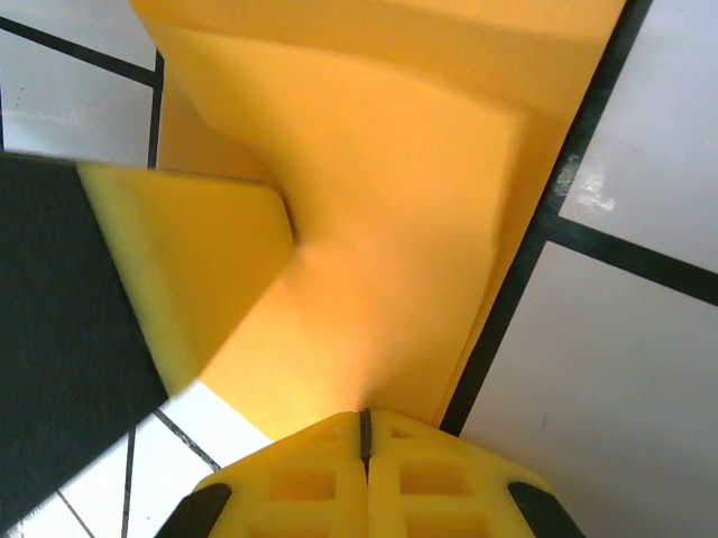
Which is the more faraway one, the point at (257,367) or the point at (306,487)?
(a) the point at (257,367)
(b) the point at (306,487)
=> a
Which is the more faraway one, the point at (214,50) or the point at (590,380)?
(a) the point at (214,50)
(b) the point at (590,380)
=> a
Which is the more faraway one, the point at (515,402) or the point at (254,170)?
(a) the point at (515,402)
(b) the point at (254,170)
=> b
